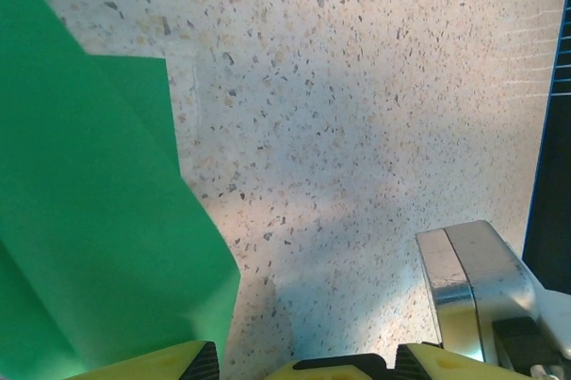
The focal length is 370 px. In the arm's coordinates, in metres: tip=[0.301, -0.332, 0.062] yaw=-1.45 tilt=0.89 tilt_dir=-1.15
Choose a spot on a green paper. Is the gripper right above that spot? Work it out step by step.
Green paper: at (116, 246)
Going straight down, the gripper lands at: (194, 302)
Gap right in the picture ≈ -0.029 m
Gap up in the picture ≈ 0.030 m
Picture right, in the arm's axes = (cos(yaw), sin(yaw)) = (cos(-1.45), sin(-1.45)) = (0.121, -0.993)
Picture up, in the arm's axes = (-sin(yaw), cos(yaw)) = (0.993, 0.121)
Move = gap right * picture right + gap up * picture up = -0.029 * (0.121, -0.993) + 0.030 * (0.993, 0.121) = (0.026, 0.032) m
New position = tip + move = (0.301, -0.332) + (0.026, 0.032) = (0.327, -0.300) m
Length of the move = sqrt(0.026^2 + 0.032^2) = 0.041 m
Lined up (within 0.02 m)? 0.041 >= 0.02, so no
